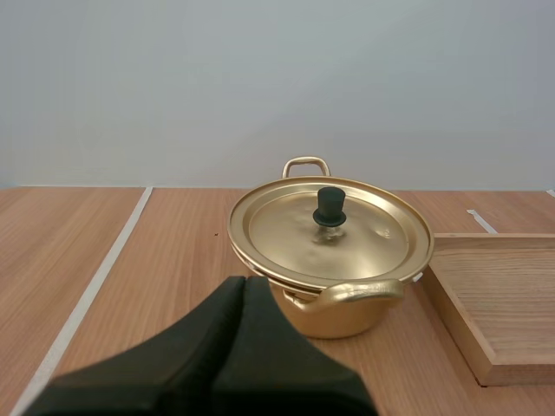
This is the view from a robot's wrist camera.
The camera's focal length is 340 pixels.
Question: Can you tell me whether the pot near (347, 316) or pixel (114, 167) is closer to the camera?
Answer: pot near (347, 316)

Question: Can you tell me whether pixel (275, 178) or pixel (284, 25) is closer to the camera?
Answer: pixel (284, 25)

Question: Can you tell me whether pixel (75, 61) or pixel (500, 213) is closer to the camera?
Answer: pixel (75, 61)

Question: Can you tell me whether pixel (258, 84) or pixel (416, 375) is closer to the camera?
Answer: pixel (416, 375)

